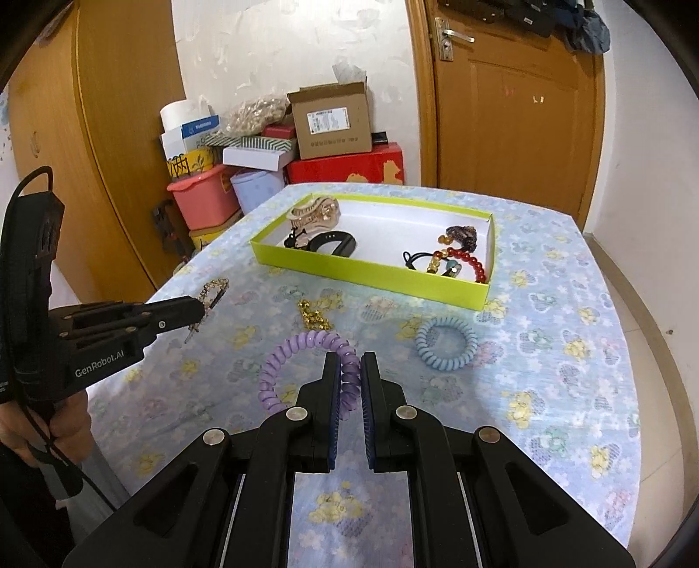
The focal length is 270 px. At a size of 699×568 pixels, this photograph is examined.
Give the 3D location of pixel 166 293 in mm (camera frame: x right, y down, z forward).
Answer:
(-255, 0, 318)

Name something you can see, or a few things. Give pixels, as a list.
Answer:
- purple spiral hair tie [305,372]

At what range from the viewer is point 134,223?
26.02 inches

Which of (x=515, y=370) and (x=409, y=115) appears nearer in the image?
(x=515, y=370)

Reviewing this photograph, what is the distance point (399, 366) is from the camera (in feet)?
0.661

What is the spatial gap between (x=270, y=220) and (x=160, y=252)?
25.55 inches

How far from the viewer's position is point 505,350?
0.195 m

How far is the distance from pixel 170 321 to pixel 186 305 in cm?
1.9

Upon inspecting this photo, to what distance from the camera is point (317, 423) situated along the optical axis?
73 millimetres

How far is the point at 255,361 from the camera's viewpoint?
222mm

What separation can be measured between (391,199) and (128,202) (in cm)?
83.6

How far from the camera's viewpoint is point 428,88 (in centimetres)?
72.7

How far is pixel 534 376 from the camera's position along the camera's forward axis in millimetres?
170

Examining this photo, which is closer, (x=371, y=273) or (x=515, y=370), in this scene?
(x=515, y=370)

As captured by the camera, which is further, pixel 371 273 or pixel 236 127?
pixel 236 127

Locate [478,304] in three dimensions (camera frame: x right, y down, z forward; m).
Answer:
(0.119, 0.010, 0.225)

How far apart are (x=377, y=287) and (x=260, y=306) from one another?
0.124 metres

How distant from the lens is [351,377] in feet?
0.382
